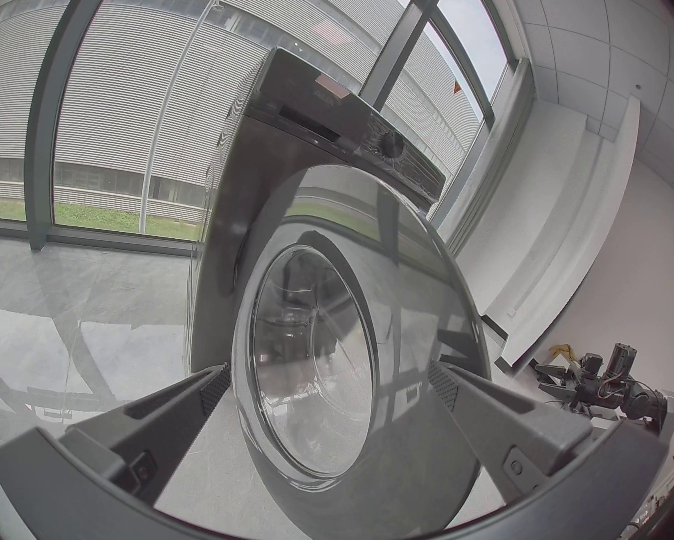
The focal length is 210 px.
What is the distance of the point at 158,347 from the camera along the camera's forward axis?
539mm

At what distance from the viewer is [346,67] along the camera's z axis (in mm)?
843

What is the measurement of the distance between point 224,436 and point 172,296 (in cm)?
58.1

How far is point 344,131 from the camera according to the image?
0.34m

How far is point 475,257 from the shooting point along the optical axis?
7.582 ft

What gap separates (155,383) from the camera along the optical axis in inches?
17.59

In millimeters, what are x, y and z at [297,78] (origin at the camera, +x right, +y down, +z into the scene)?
(-56, -289, 246)

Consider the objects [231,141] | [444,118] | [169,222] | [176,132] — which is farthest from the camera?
[444,118]

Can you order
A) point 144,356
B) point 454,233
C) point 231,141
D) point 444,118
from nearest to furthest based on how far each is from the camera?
point 231,141 → point 144,356 → point 444,118 → point 454,233

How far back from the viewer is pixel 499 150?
160.8 cm

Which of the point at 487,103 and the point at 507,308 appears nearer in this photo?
the point at 487,103

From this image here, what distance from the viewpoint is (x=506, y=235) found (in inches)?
79.92

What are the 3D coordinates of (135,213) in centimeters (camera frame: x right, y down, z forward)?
(-97.5, -26.5, 74.6)

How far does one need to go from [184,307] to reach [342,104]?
0.87m

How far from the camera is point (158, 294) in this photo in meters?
0.70

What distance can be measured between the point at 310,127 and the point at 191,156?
81.9 cm

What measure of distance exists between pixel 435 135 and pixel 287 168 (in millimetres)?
1592

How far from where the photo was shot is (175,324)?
2.109 ft

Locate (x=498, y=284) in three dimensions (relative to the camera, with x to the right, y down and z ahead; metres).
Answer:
(1.881, 0.182, 2.135)

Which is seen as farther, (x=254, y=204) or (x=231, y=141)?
(x=254, y=204)

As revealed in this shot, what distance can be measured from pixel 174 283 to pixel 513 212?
3025 millimetres

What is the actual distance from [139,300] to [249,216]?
690 millimetres

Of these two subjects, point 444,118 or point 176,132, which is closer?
point 176,132
